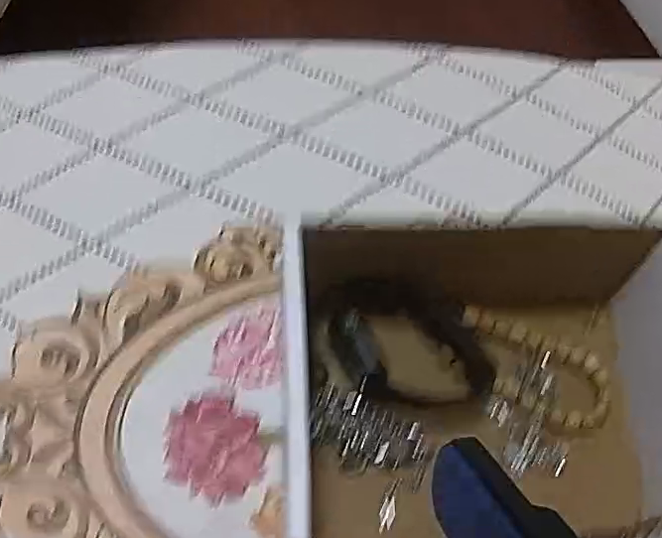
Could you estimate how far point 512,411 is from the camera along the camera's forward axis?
0.264m

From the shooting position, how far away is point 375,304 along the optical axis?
0.266 m

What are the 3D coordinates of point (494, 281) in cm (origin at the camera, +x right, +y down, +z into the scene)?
(7.4, 0.6, 26.6)

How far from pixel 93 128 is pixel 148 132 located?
0.110 feet

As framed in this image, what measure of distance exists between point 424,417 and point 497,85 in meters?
0.229

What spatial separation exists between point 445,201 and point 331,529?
177 millimetres

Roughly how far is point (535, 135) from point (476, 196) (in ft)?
0.231

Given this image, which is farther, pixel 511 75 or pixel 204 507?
pixel 511 75

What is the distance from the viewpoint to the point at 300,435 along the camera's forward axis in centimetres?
18.0

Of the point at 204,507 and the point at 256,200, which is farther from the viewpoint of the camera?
the point at 256,200

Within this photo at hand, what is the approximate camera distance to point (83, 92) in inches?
13.36

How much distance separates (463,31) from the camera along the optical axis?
1129 millimetres

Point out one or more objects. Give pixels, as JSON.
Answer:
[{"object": "black band", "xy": [404, 332]}]

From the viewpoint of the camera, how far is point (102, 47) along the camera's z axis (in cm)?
100.5

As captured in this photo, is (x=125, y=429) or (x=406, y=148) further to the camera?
(x=406, y=148)

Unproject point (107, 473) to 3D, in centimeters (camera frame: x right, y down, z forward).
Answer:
(-8.9, 8.6, 23.0)

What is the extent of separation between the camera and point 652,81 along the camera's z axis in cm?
41.0

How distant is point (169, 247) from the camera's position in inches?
11.40
